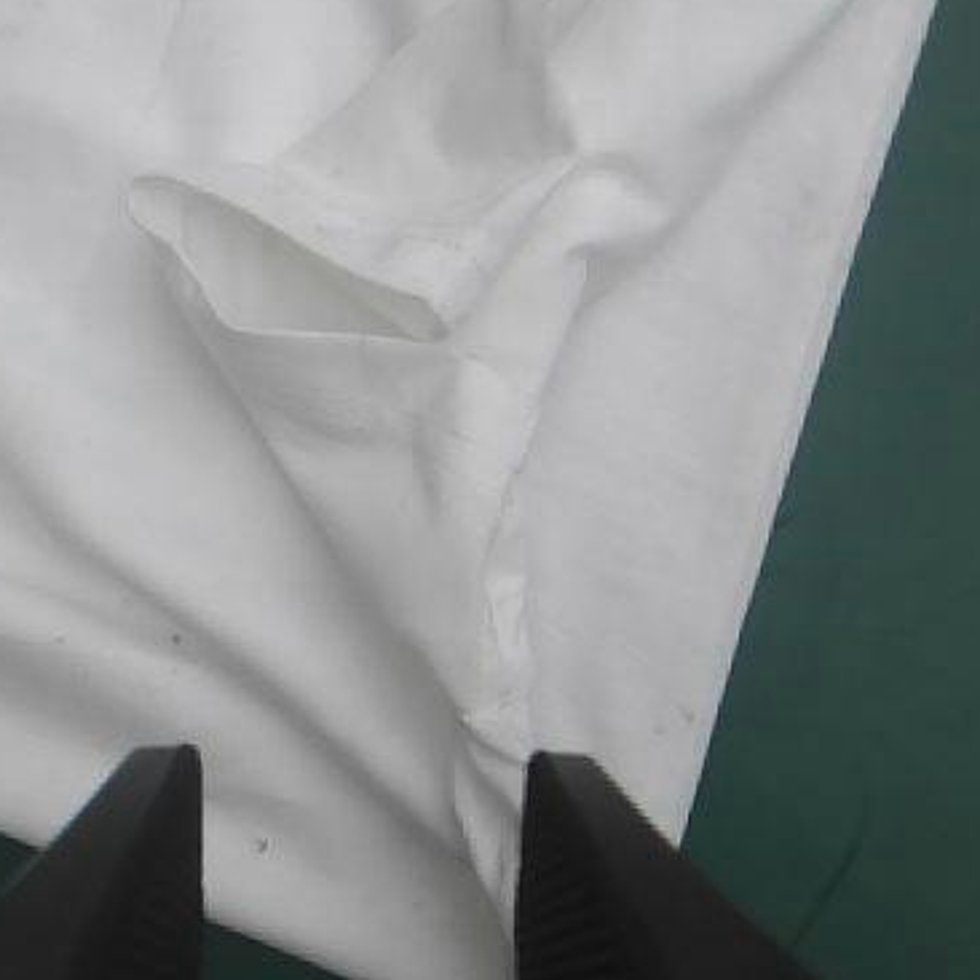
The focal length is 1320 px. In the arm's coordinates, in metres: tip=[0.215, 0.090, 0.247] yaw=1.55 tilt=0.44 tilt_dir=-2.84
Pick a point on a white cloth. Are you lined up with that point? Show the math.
White cloth: pixel (362, 477)
Going straight down, the gripper lands at: (459, 691)
Gap right in the picture: about -0.022 m
Gap up in the picture: about 0.046 m
Picture right, in the arm's axes = (cos(yaw), sin(yaw)) = (cos(1.55), sin(1.55)) = (0.021, 1.000)
Picture up, in the arm's axes = (-sin(yaw), cos(yaw)) = (-1.000, 0.021)
Move = gap right * picture right + gap up * picture up = -0.022 * (0.021, 1.000) + 0.046 * (-1.000, 0.021) = (-0.046, -0.021) m
Target = tip + move = (0.215, 0.090) + (-0.046, -0.021) = (0.169, 0.069) m
Length of the move = sqrt((-0.046)^2 + (-0.021)^2) = 0.051 m
Lined up (within 0.02 m)? 0.051 >= 0.02, so no
